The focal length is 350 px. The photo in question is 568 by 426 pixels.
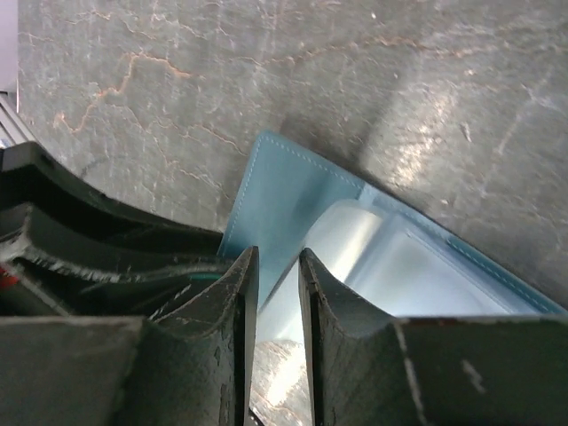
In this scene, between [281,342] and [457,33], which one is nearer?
[457,33]

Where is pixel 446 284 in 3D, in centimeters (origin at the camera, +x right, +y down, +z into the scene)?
(7.1, 3.0, 14.9)

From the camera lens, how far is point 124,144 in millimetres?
305

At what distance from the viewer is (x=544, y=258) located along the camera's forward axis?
12.7 centimetres

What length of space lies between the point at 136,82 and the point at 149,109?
0.029 meters

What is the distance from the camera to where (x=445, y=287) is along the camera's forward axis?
0.150 metres

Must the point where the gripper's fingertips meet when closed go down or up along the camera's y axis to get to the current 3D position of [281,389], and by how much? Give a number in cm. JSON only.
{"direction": "down", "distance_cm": 9.6}

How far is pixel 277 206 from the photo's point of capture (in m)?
0.186

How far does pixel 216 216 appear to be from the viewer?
0.240 meters

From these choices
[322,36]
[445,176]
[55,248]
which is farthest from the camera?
[322,36]

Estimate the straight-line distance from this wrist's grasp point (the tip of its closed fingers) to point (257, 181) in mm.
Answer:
51

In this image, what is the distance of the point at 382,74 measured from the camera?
15.5 centimetres

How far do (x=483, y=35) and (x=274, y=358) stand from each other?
203mm

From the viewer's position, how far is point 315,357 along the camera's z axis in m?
0.088

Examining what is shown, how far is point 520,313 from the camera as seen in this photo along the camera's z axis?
0.432 feet

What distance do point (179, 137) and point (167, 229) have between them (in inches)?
3.81

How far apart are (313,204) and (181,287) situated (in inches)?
3.13

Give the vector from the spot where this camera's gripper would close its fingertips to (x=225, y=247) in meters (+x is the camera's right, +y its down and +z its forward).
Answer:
(-0.030, 0.001, 0.051)

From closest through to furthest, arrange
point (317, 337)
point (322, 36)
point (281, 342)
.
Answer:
point (317, 337)
point (322, 36)
point (281, 342)

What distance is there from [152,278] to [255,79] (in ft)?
0.406

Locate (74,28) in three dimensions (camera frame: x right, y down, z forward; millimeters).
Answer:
(-201, -179, 333)

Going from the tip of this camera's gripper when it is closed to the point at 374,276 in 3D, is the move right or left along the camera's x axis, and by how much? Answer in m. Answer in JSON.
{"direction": "right", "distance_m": 0.047}

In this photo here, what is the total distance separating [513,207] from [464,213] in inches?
0.68

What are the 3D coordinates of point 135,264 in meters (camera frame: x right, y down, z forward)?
(-0.064, 0.022, 0.151)

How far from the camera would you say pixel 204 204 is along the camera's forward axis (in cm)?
24.7
